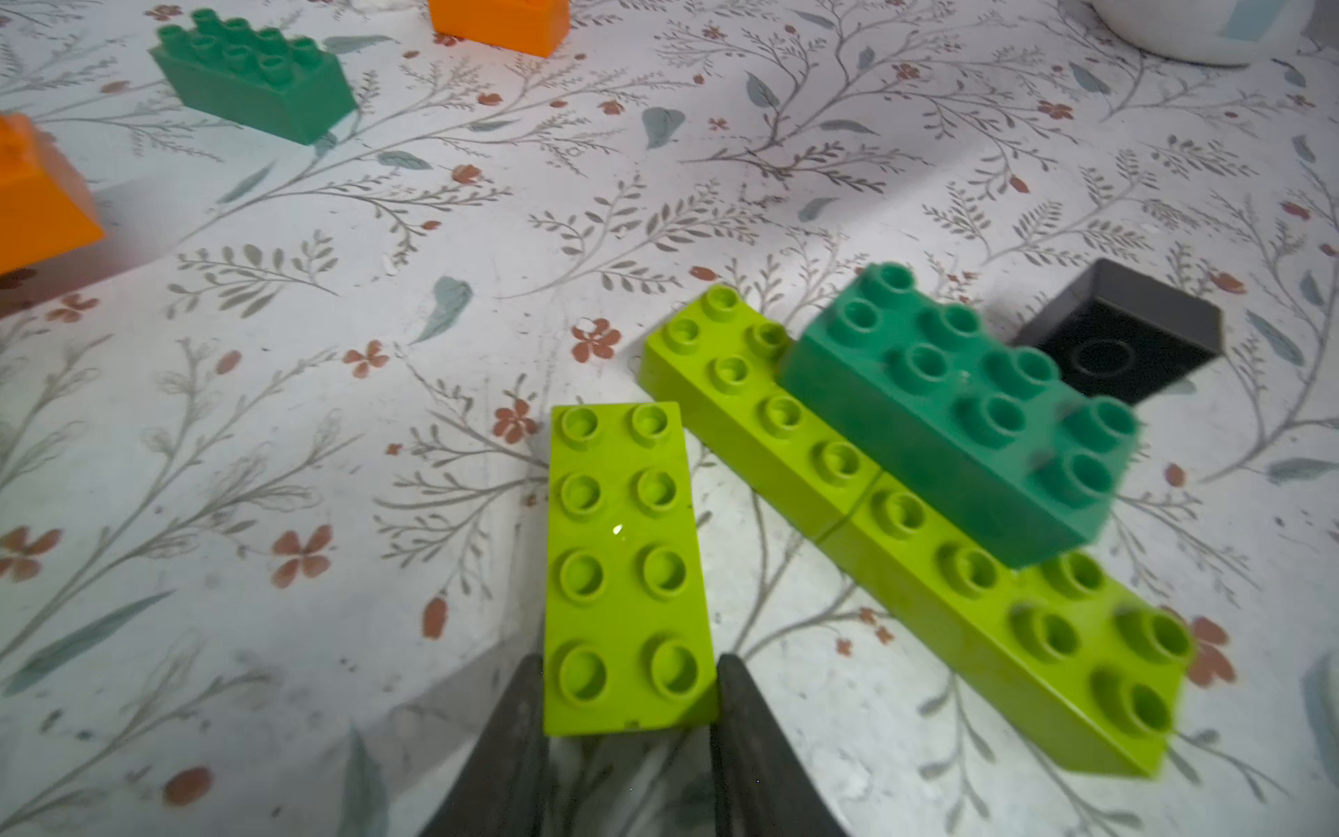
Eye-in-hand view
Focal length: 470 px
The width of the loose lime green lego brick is 31 millimetres.
